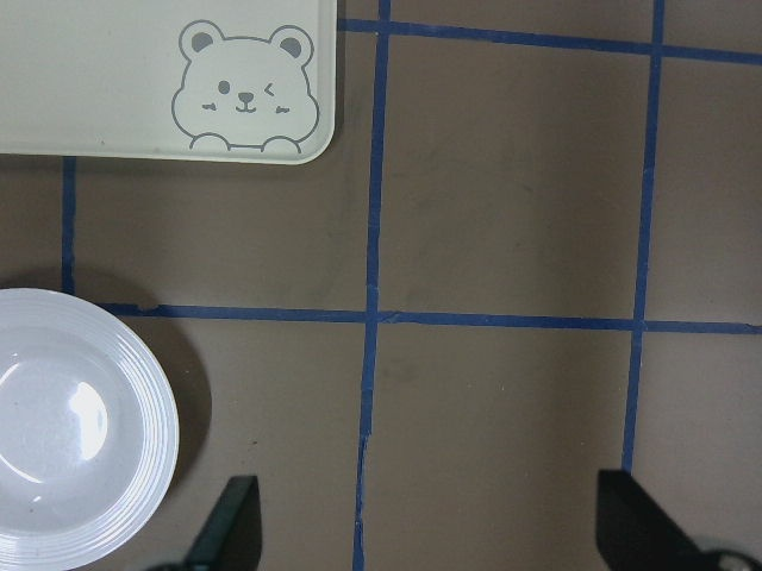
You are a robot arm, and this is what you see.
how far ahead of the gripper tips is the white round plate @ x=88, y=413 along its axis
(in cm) 27.8
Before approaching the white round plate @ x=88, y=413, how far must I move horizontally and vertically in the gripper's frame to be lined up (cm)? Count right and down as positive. -25.0, 7.7
